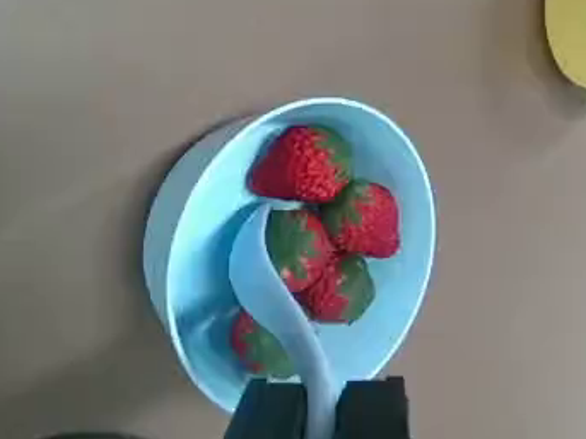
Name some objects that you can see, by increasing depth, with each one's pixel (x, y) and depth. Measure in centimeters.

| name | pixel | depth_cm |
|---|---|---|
| red strawberry | [308, 163] | 24.4 |
| red strawberry | [299, 248] | 24.4 |
| light blue bowl | [195, 217] | 24.6 |
| red strawberry | [253, 345] | 24.9 |
| red strawberry | [363, 219] | 25.8 |
| red strawberry | [345, 289] | 26.5 |

